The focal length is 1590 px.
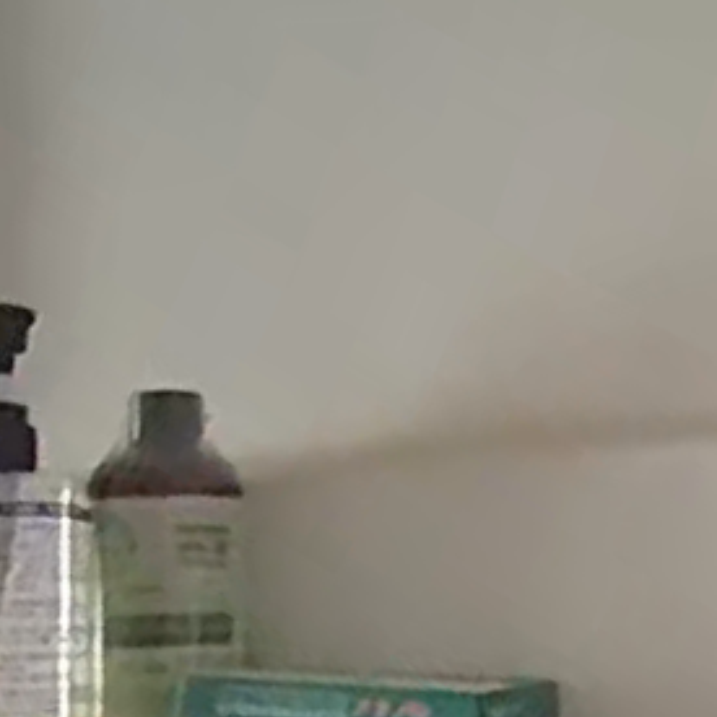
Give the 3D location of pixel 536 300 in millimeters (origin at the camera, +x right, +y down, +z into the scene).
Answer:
(77, -25, 686)

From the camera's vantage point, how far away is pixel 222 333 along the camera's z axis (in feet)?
2.09

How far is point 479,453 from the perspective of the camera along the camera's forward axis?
2.198ft

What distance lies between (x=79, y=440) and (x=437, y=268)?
7.30 inches

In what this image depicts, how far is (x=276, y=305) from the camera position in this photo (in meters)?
0.65

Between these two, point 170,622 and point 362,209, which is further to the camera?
point 362,209

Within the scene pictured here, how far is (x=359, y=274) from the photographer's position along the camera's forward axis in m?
0.67

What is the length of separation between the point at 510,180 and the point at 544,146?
2.1cm

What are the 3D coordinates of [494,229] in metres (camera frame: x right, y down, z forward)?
(0.059, -0.056, 0.690)

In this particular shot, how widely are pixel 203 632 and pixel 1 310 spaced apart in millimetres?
134

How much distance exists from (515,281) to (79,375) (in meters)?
0.20

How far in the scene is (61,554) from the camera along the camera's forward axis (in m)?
0.55

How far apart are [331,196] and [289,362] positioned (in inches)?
2.91

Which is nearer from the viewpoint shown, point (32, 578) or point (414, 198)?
point (32, 578)

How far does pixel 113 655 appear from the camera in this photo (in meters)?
0.55

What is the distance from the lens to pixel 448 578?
675mm

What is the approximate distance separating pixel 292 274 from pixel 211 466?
0.400ft

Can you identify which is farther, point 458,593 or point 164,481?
point 458,593

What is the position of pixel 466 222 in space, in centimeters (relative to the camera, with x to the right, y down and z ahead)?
(4.7, -5.9, 68.6)

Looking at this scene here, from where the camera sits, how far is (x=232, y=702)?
0.51 metres

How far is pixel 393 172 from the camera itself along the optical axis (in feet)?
2.23
